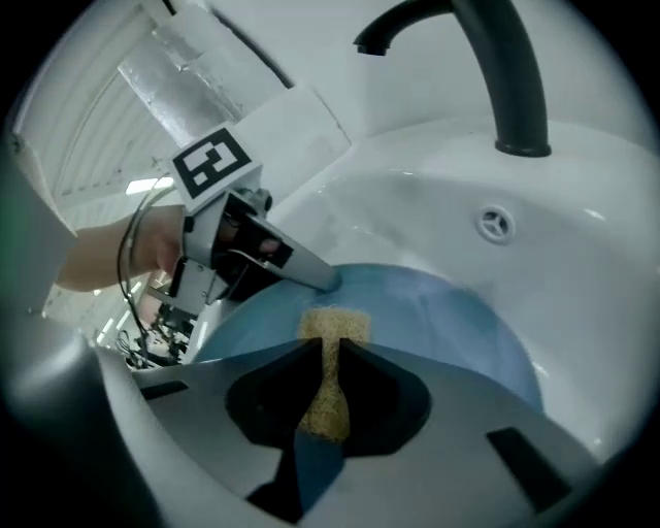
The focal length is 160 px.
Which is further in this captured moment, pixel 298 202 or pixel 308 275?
pixel 298 202

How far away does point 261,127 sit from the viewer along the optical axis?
0.296 metres

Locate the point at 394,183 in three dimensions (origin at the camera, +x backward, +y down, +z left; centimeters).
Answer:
(-15.6, -9.0, -7.1)

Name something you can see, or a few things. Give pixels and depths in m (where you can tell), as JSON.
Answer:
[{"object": "round overflow fitting", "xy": [496, 224]}, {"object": "yellow sponge", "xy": [335, 326], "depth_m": 0.117}]

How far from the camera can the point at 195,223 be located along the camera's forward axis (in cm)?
8.7

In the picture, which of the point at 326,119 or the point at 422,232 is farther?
the point at 326,119

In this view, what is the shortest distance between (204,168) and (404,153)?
0.203 metres

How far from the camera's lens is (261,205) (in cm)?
14.7

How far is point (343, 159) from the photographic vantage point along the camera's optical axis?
0.295m

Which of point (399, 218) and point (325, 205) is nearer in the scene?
point (399, 218)

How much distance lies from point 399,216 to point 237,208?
0.559 ft

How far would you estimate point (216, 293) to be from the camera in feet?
0.377

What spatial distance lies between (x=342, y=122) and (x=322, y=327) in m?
0.454

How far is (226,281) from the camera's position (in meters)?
0.120

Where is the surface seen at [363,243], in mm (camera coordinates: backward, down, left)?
(-257, -33, -55)

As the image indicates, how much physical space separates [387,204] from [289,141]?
32.4cm

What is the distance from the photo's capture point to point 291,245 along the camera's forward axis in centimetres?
12.1

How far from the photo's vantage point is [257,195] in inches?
5.54
